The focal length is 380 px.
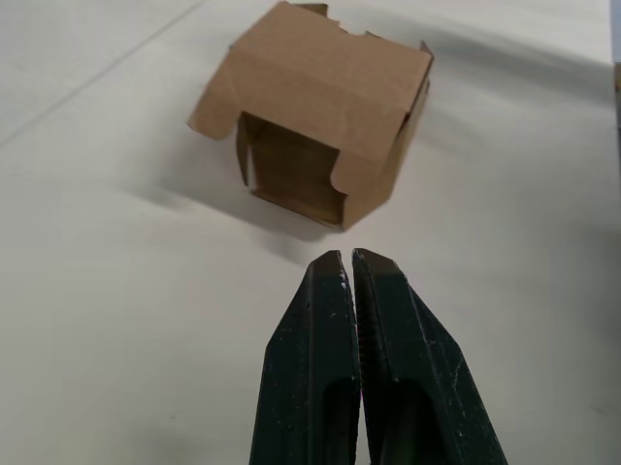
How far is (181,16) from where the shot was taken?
328mm

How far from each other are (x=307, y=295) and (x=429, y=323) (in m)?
0.023

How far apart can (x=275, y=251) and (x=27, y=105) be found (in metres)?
0.193

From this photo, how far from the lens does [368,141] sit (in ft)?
0.563

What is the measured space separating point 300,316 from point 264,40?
17.1 cm

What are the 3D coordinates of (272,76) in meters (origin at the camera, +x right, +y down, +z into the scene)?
(-0.018, -0.075, 0.183)

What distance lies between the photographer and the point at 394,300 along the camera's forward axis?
0.228ft

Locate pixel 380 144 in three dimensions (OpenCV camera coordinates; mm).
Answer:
(31, -39, 171)

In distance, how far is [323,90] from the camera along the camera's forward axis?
18.1 centimetres

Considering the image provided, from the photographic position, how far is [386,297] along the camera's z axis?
7.0 centimetres

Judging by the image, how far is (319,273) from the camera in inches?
3.04

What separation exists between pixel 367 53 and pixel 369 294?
0.163 meters

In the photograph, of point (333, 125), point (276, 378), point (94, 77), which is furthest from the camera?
point (94, 77)

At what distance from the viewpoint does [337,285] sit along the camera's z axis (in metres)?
0.073

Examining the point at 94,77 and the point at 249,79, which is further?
the point at 94,77

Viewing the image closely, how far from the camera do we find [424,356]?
61mm

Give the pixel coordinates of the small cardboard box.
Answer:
[326, 108]

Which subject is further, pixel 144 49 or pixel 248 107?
pixel 144 49
